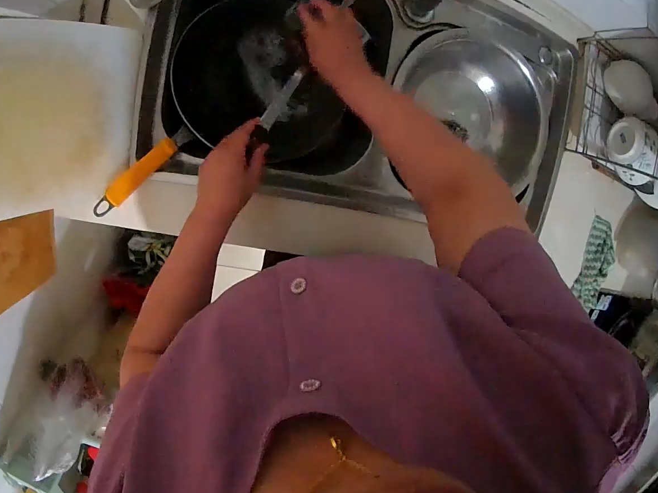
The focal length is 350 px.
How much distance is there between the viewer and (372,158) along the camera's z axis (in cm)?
55.2

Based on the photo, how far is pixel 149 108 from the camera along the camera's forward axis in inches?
18.11

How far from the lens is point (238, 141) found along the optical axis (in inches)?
15.52

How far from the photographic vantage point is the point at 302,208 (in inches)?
20.15

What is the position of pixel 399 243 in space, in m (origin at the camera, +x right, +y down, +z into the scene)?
(0.102, -0.004, 0.497)

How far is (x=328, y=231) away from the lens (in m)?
0.501

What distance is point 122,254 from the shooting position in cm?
100.7

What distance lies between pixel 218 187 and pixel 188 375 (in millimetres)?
227

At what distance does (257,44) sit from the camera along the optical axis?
611 millimetres

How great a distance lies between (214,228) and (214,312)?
0.420 ft

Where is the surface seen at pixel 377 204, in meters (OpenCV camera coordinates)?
(0.074, -0.064, 0.523)

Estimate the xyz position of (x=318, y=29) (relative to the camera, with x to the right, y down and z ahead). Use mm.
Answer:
(-9, -292, 398)

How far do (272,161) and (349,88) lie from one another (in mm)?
293

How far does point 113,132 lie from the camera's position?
41.6 centimetres

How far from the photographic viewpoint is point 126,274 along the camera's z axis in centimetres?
106.1
